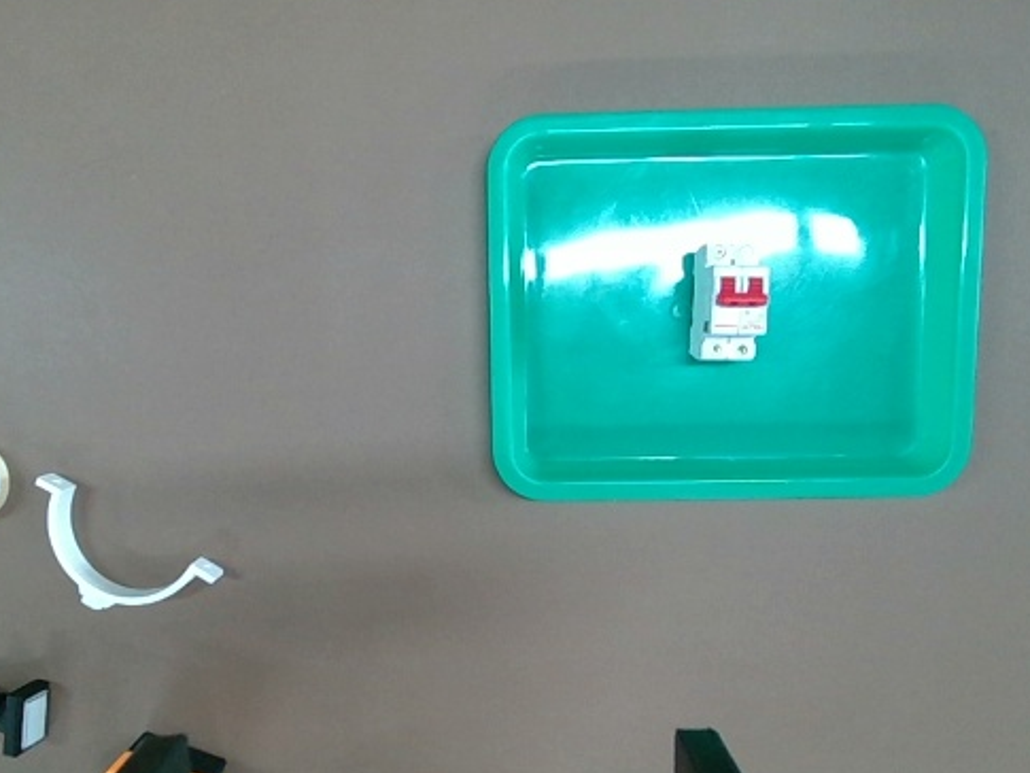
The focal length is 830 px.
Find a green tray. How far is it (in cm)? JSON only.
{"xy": [856, 200], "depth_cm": 57.2}
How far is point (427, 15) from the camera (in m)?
0.57
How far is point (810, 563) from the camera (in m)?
0.61
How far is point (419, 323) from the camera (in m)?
0.60
